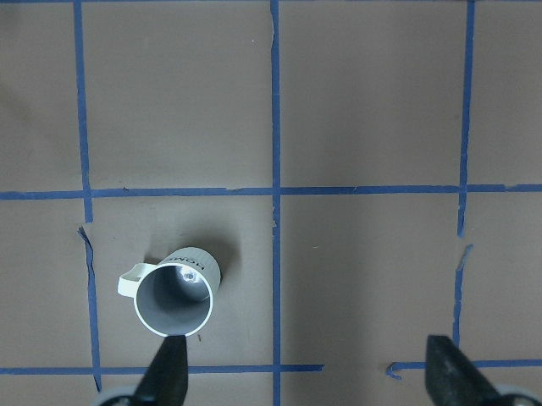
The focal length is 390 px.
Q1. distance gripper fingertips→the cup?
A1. 380 millimeters

